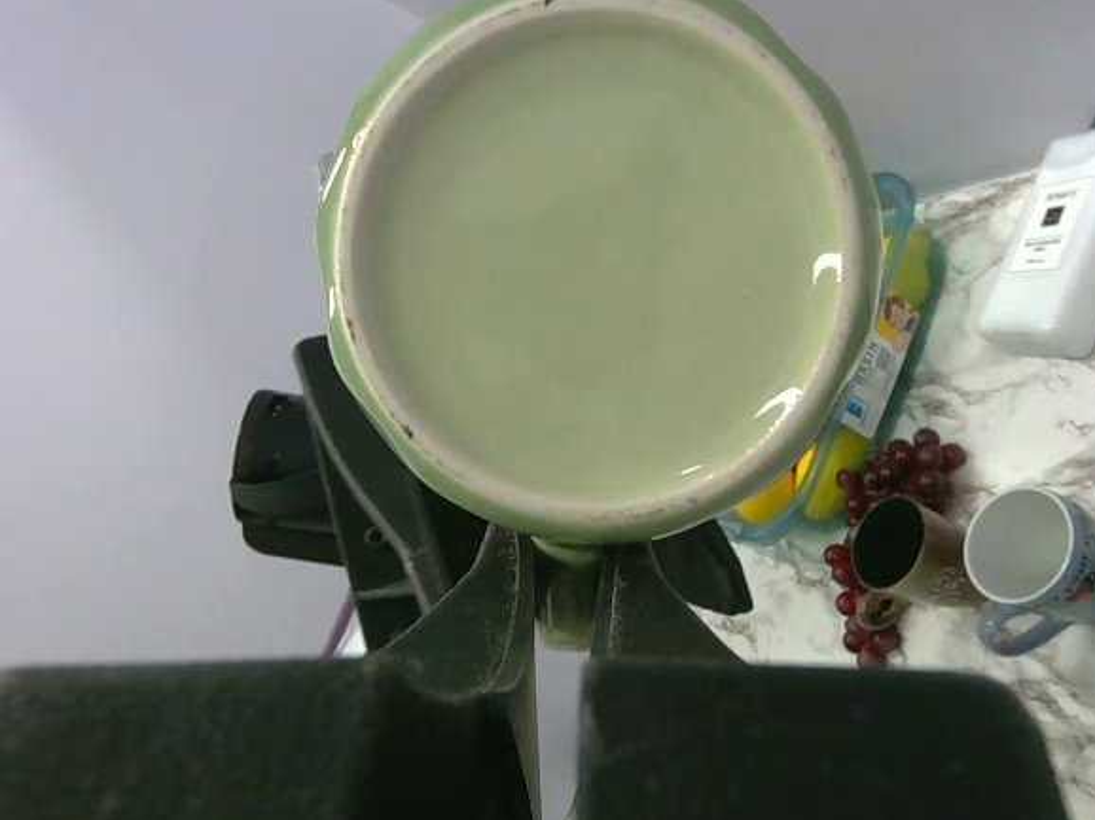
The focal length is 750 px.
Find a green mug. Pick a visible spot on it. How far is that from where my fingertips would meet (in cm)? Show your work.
Where the fingertips would meet: pixel (580, 523), depth ≈ 14.9 cm
Green mug: pixel (599, 222), depth ≈ 9.6 cm
Forward = object depth − fingertip depth = 9.6 − 14.9 = -5.3 cm
Right of the fingertips ≈ 0.5 cm
Down from the fingertips ≈ -4.6 cm
Total distance = √(forward² + right² + down²) = √((-5.3)² + 0.5² + (-4.6)²) = 7.0 cm
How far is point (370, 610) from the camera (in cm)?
21.6
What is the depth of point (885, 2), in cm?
52.2
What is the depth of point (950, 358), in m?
0.640
